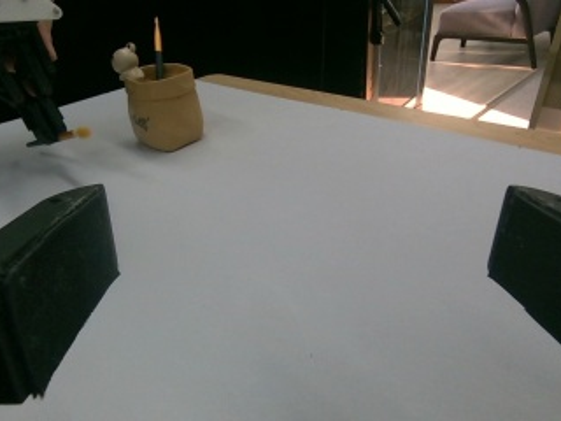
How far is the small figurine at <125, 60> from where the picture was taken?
Approximately 388mm
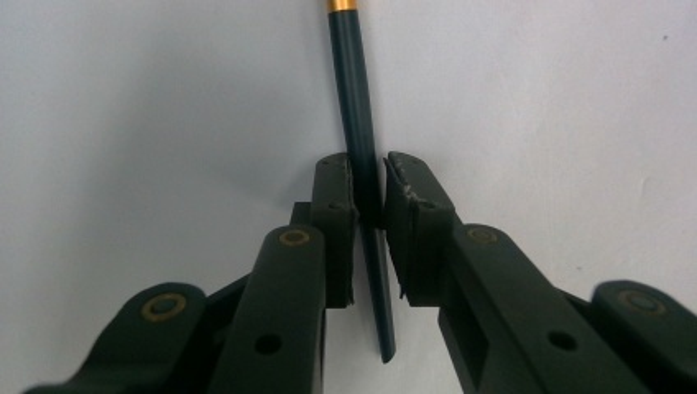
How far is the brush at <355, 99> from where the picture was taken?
Approximately 95mm
